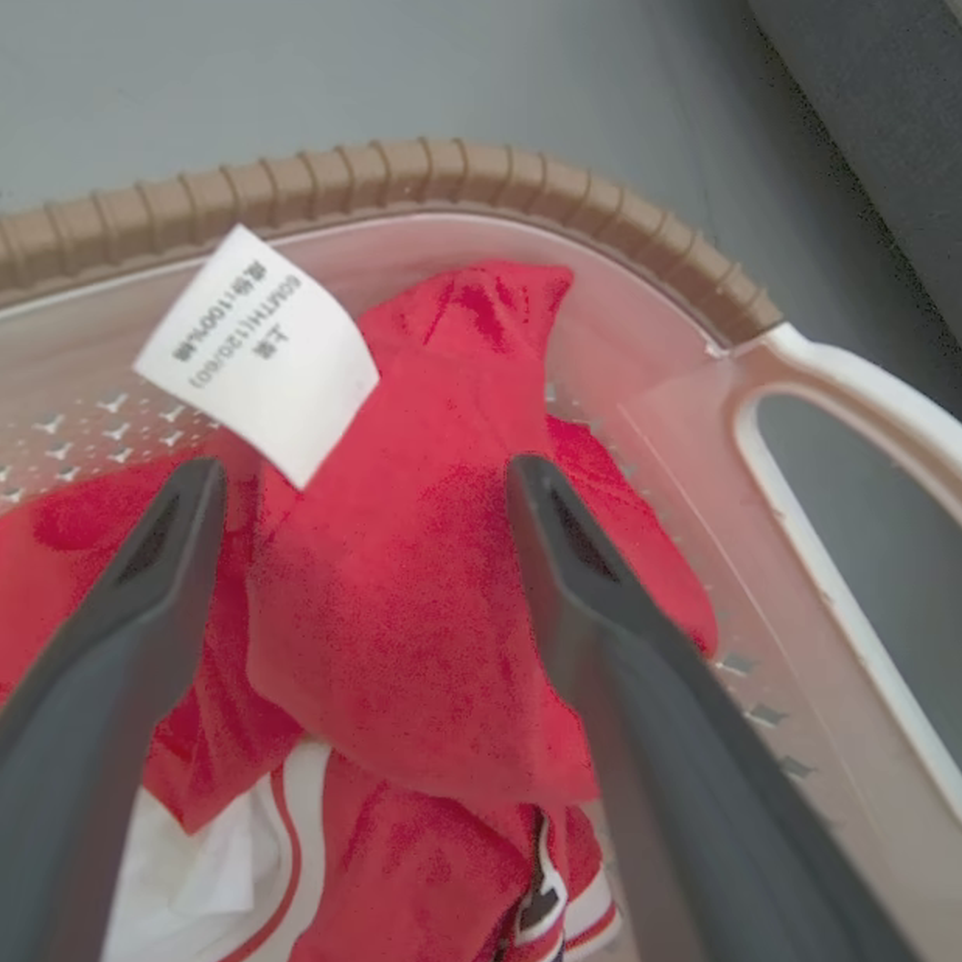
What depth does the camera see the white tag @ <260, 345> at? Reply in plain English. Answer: The white tag @ <260, 345> is at a depth of 10.1 cm.
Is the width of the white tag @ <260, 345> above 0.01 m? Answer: Yes
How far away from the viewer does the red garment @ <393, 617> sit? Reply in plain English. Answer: Relative to the camera, the red garment @ <393, 617> sits at a depth of 10.6 cm.
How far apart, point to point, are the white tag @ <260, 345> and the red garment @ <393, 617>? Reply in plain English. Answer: From the white tag @ <260, 345> to the red garment @ <393, 617> it is 4.2 cm.
